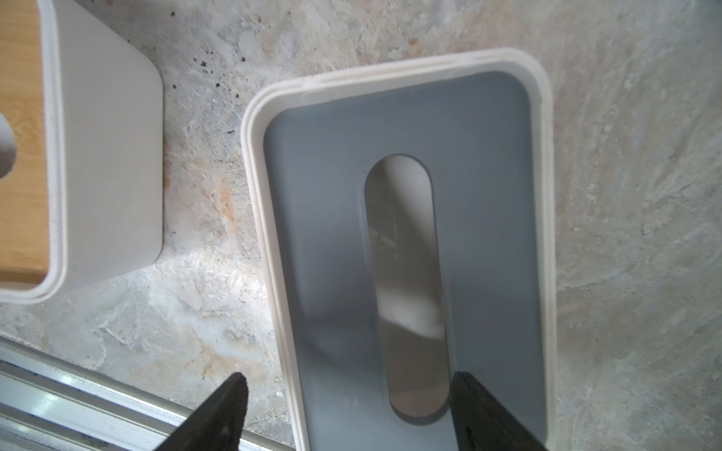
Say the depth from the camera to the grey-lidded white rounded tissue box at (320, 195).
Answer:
~11.1 centimeters
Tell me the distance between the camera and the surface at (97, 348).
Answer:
~17.5 centimeters
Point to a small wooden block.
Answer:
small wooden block not visible
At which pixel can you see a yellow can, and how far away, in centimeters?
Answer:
not in the image
